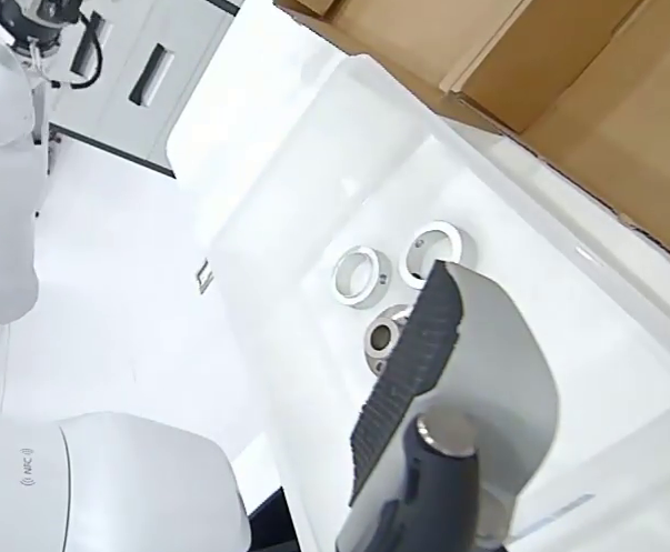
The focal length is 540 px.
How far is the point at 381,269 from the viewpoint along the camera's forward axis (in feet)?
1.42

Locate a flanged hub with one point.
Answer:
(385,344)

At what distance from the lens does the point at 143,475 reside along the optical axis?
1.549 feet

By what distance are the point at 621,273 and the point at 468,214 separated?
107mm

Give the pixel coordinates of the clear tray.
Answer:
(592, 294)

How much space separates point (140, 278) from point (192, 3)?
1.84 m

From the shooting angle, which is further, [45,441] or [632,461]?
[45,441]

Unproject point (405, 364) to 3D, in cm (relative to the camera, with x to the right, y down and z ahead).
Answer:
(1.1, 1.6, 10.3)

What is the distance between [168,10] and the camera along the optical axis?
937 mm

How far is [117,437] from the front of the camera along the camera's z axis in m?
0.49

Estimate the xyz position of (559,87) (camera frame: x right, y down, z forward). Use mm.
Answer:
(134, -117, 375)

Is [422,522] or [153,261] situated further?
[153,261]

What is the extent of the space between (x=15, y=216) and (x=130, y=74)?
0.53 meters

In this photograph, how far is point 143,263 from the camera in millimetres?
2560

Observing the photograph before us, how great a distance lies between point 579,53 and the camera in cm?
36.4

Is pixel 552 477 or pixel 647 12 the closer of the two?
pixel 552 477

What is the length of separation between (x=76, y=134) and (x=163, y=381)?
1386 millimetres

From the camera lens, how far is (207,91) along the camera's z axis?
827mm

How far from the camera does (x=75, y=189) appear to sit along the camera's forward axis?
12.397ft
